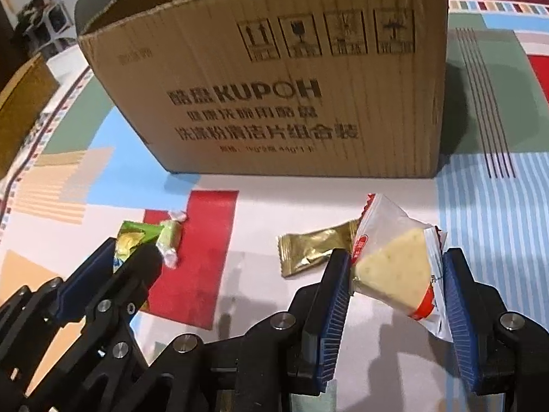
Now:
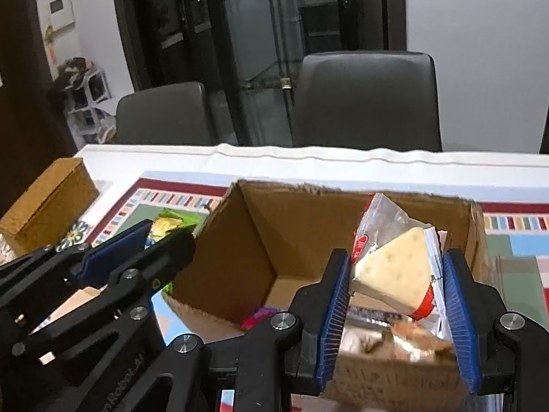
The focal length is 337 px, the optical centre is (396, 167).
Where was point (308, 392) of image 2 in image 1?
on the gripper
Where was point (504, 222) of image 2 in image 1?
[475, 7]
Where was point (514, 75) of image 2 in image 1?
out of view
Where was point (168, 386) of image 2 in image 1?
on the gripper
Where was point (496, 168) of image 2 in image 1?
out of view
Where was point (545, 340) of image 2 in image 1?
on the gripper
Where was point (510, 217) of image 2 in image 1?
[481, 4]
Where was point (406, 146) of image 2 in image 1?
out of view
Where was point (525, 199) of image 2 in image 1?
out of view
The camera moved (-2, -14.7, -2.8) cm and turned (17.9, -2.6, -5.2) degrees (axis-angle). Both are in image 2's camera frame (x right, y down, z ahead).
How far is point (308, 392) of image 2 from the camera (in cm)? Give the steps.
Match in image 1: it moves with the camera, so can't triangulate
Estimated depth ≈ 6.3 cm
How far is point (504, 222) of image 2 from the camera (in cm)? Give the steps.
Match in image 1: (475, 7)
Lens distortion: too large to triangulate
Estimated depth ≈ 46.6 cm
